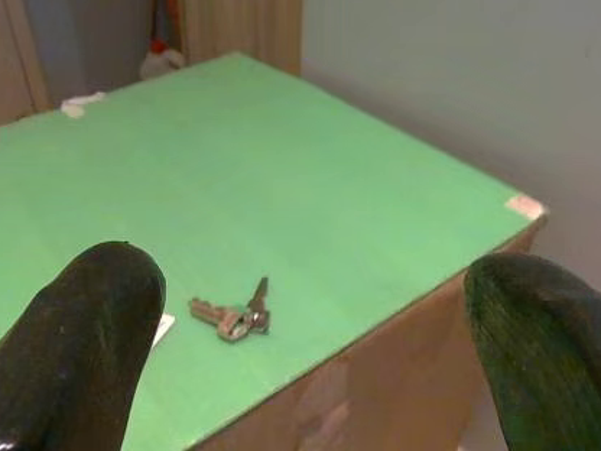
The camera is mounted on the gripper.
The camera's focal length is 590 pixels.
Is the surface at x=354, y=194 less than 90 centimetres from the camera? Yes
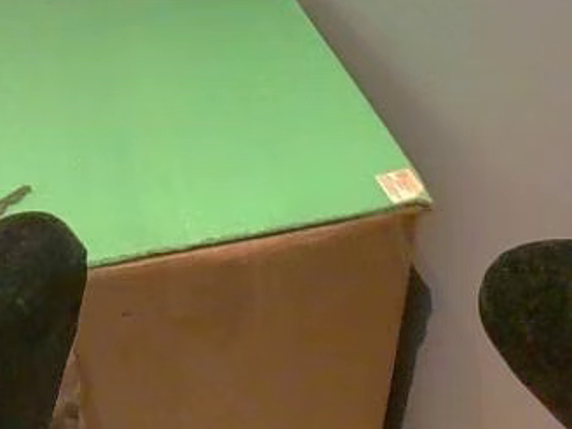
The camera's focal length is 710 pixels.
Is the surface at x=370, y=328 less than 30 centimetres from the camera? No
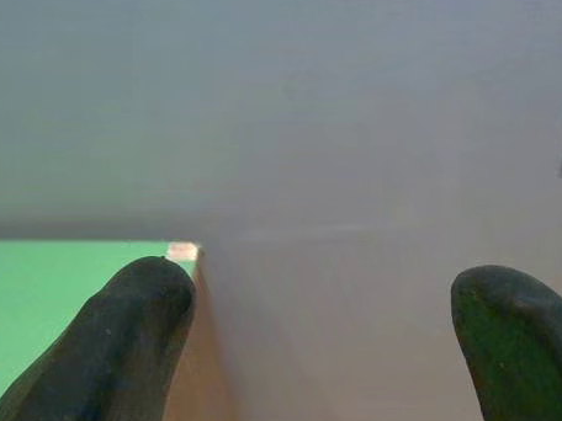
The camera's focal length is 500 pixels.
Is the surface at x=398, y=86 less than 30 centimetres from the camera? No
